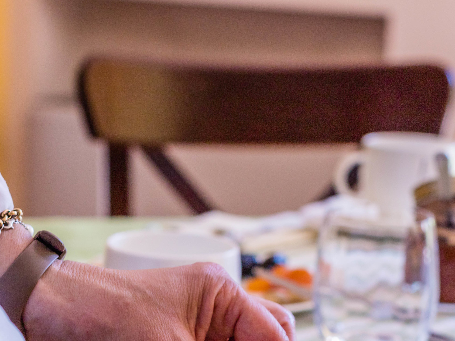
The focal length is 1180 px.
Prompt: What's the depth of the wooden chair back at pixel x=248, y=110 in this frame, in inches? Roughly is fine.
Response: 58

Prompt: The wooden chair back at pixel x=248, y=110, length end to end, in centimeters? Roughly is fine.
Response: 45

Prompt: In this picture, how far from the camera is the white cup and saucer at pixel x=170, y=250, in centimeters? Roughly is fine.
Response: 78

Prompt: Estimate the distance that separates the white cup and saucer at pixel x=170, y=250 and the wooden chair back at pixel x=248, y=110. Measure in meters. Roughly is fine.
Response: 0.74

